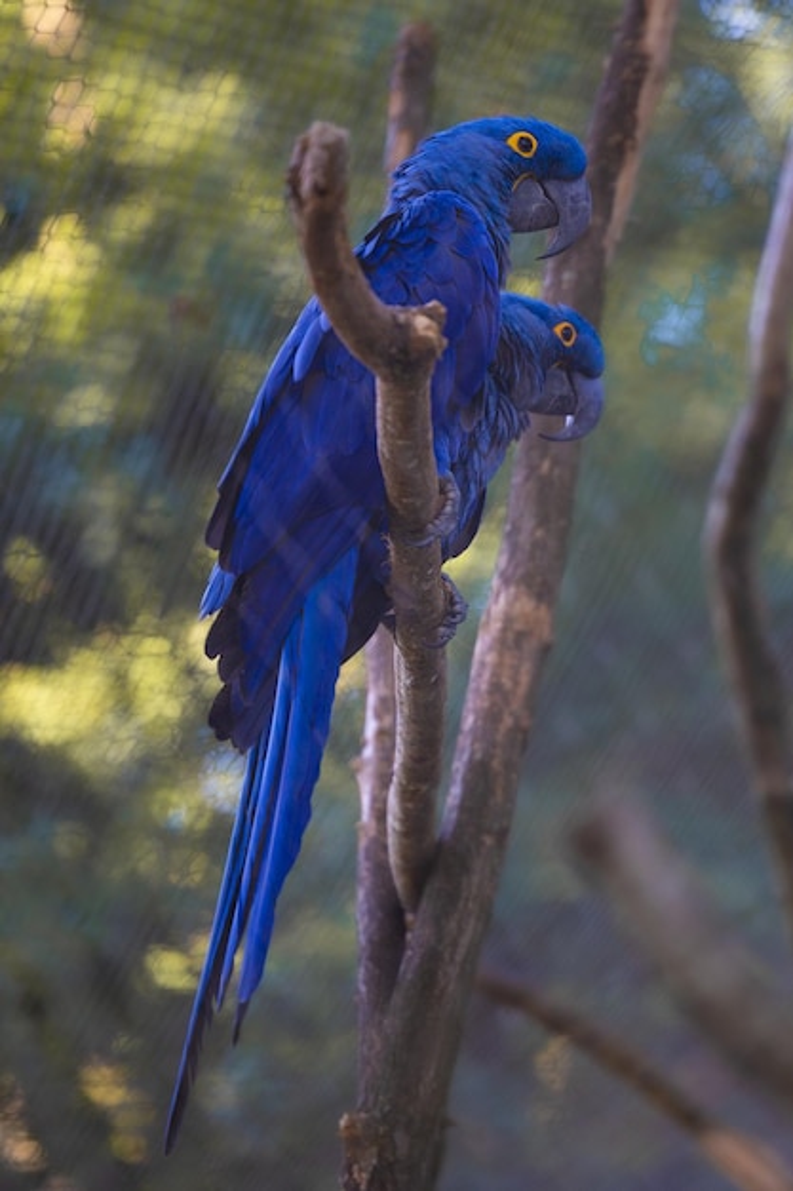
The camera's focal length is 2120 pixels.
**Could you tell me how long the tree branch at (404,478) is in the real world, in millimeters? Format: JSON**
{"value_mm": 600}

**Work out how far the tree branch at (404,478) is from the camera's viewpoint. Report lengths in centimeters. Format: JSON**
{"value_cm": 169.5}

